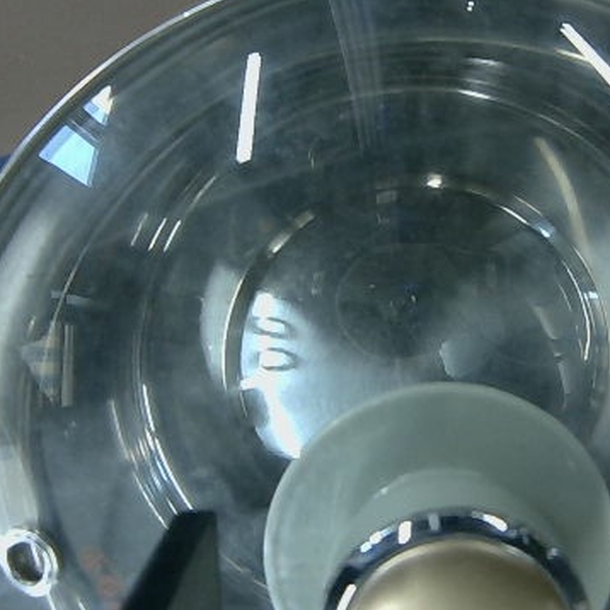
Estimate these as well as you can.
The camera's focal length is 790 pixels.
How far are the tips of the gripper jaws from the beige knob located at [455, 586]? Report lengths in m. 0.035 meters
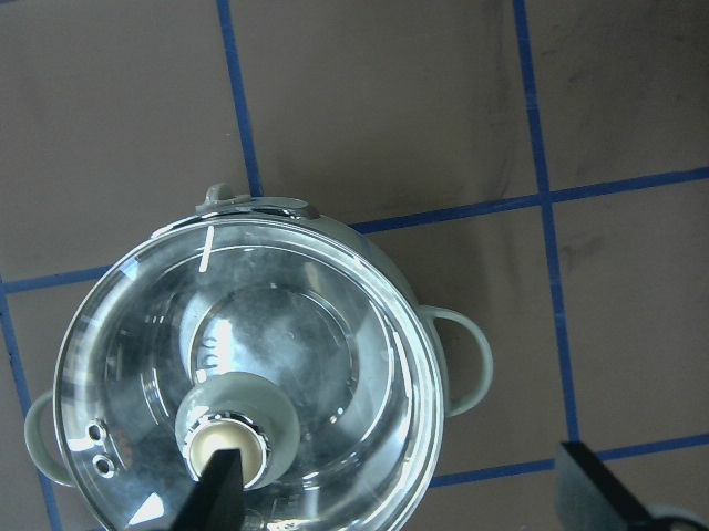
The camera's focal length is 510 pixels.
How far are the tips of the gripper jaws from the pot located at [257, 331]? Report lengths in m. 0.230 meters
